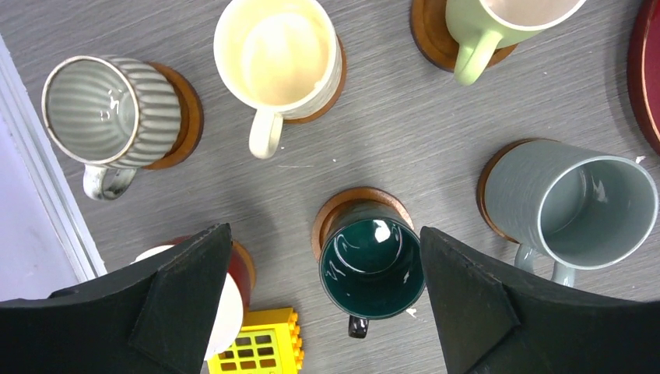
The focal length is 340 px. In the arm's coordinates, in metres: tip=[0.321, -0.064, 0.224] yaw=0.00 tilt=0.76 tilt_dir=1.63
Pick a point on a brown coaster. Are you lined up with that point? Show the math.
Brown coaster: pixel (349, 196)
Where the gripper would land, going straight down: (337, 183)
Error right in the picture ≈ 0.012 m
Error up in the picture ≈ -0.013 m
Picture right, in the arm's axes = (cos(yaw), sin(yaw)) = (cos(0.00), sin(0.00)) = (1.000, 0.000)
Picture up, in the arm's axes = (-sin(yaw), cos(yaw)) = (0.000, 1.000)
Move = error right * picture right + error up * picture up = 0.012 * (1.000, 0.000) + (-0.013) * (0.000, 1.000) = (0.012, -0.013) m
Goal = tip + move = (0.321, -0.064) + (0.012, -0.013) = (0.333, -0.077) m
Distance to move = sqrt(0.012^2 + (-0.013)^2) = 0.018 m
Lined up (within 0.02 m)? 0.018 < 0.02, so yes
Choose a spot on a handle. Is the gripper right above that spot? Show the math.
Handle: pixel (267, 124)
Where the gripper would land, going straight down: (337, 183)
Error right in the picture ≈ -0.054 m
Error up in the picture ≈ 0.055 m
Picture right, in the arm's axes = (cos(yaw), sin(yaw)) = (cos(0.00), sin(0.00)) = (1.000, 0.000)
Picture up, in the arm's axes = (-sin(yaw), cos(yaw)) = (0.000, 1.000)
Move = error right * picture right + error up * picture up = -0.054 * (1.000, 0.000) + 0.055 * (0.000, 1.000) = (-0.054, 0.055) m
Goal = tip + move = (0.321, -0.064) + (-0.054, 0.055) = (0.267, -0.009) m
Distance to move = sqrt((-0.054)^2 + 0.055^2) = 0.077 m
Lined up (within 0.02 m)? 0.077 >= 0.02, so no
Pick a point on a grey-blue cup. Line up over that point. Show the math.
Grey-blue cup: pixel (569, 198)
Where the gripper would land, going straight down: (337, 183)
Error right in the picture ≈ 0.235 m
Error up in the picture ≈ -0.013 m
Picture right, in the arm's axes = (cos(yaw), sin(yaw)) = (cos(0.00), sin(0.00)) = (1.000, 0.000)
Picture up, in the arm's axes = (-sin(yaw), cos(yaw)) = (0.000, 1.000)
Move = error right * picture right + error up * picture up = 0.235 * (1.000, 0.000) + (-0.013) * (0.000, 1.000) = (0.235, -0.013) m
Goal = tip + move = (0.321, -0.064) + (0.235, -0.013) = (0.556, -0.077) m
Distance to move = sqrt(0.235^2 + (-0.013)^2) = 0.235 m
Lined up before the move (within 0.02 m)? 0.235 >= 0.02, so no
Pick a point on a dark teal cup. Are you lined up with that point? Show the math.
Dark teal cup: pixel (370, 264)
Where the gripper would land, going straight down: (337, 183)
Error right in the picture ≈ 0.034 m
Error up in the picture ≈ -0.085 m
Picture right, in the arm's axes = (cos(yaw), sin(yaw)) = (cos(0.00), sin(0.00)) = (1.000, 0.000)
Picture up, in the arm's axes = (-sin(yaw), cos(yaw)) = (0.000, 1.000)
Move = error right * picture right + error up * picture up = 0.034 * (1.000, 0.000) + (-0.085) * (0.000, 1.000) = (0.034, -0.085) m
Goal = tip + move = (0.321, -0.064) + (0.034, -0.085) = (0.355, -0.149) m
Distance to move = sqrt(0.034^2 + (-0.085)^2) = 0.092 m
Lined up (within 0.02 m)? 0.092 >= 0.02, so no
